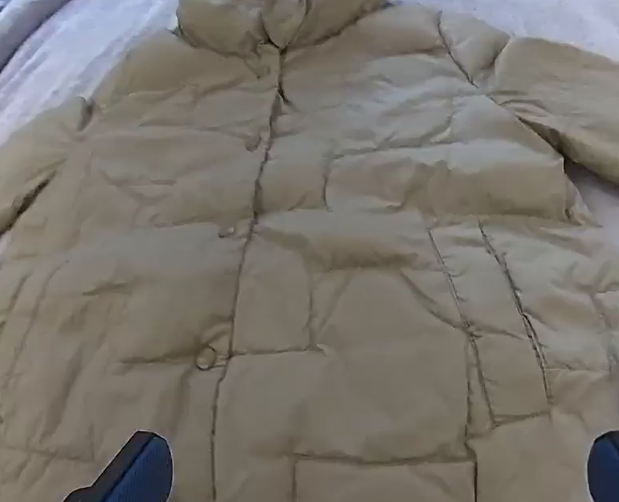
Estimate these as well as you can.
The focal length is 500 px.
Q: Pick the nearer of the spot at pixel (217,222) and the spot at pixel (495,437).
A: spot at pixel (495,437)
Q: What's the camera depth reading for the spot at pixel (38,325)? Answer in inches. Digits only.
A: 15
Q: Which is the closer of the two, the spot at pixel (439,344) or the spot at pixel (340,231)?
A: spot at pixel (439,344)
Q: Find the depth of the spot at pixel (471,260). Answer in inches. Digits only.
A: 13
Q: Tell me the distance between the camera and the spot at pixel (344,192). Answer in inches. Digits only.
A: 15
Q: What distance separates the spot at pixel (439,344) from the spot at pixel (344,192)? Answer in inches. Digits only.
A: 6
